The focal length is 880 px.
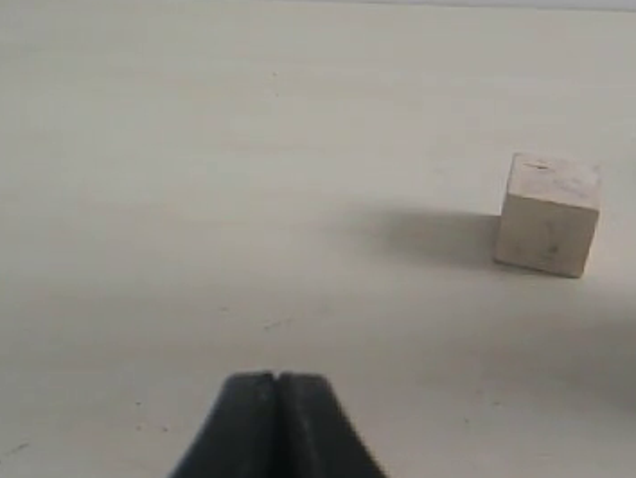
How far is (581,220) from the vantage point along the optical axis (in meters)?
0.398

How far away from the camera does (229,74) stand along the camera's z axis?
0.561 metres

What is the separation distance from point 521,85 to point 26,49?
32.5cm

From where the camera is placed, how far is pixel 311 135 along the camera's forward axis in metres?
0.506

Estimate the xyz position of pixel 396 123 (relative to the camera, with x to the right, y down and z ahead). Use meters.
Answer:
(0.046, -0.068, 0.521)

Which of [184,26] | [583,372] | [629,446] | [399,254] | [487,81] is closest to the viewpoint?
[629,446]

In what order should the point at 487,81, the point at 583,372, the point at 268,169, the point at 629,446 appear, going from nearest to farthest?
the point at 629,446, the point at 583,372, the point at 268,169, the point at 487,81

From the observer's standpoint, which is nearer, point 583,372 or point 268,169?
point 583,372

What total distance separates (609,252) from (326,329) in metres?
0.150

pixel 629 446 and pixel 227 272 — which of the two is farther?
pixel 227 272

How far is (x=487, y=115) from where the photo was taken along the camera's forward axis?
0.534 meters

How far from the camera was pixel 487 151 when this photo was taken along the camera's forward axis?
50.1 cm

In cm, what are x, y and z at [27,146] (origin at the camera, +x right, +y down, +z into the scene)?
(-16.2, -5.2, 48.5)

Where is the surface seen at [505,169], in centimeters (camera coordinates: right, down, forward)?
(10.2, -3.8, 48.8)

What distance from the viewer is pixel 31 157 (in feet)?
1.564

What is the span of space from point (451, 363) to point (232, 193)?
0.153 meters

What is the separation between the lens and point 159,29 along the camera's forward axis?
2.001ft

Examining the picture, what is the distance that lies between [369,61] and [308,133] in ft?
0.335

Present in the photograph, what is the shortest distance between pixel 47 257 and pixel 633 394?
26.1 cm

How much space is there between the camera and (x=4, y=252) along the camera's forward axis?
1.351 feet

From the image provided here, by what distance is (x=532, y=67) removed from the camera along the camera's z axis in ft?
1.928

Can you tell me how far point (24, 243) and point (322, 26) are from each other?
0.972 feet

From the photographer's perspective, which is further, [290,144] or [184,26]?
[184,26]
